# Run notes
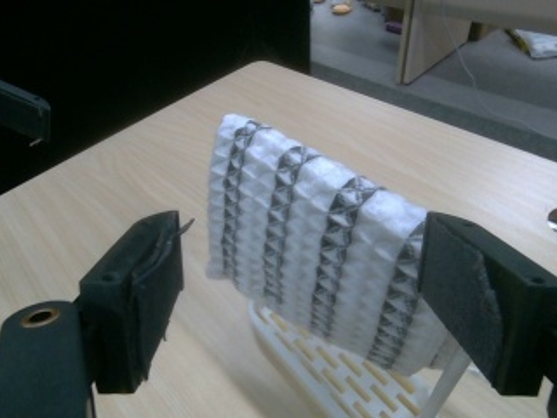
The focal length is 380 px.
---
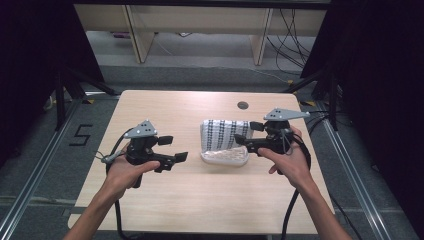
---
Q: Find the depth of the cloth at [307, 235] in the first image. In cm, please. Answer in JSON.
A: {"value_cm": 17.3}
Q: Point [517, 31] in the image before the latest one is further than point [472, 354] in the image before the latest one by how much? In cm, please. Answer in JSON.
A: {"value_cm": 182.3}
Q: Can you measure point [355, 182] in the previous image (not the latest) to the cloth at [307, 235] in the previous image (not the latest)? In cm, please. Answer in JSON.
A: {"value_cm": 3.5}
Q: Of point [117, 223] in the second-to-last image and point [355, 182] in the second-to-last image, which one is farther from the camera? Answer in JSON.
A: {"value": "point [117, 223] in the second-to-last image"}
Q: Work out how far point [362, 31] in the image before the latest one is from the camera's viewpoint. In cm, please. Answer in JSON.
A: {"value_cm": 219.5}
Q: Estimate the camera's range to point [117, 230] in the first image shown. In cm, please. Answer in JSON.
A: {"value_cm": 42.2}
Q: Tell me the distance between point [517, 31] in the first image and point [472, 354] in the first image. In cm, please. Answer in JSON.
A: {"value_cm": 233.7}
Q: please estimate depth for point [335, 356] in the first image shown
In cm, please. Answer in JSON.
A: {"value_cm": 29.0}
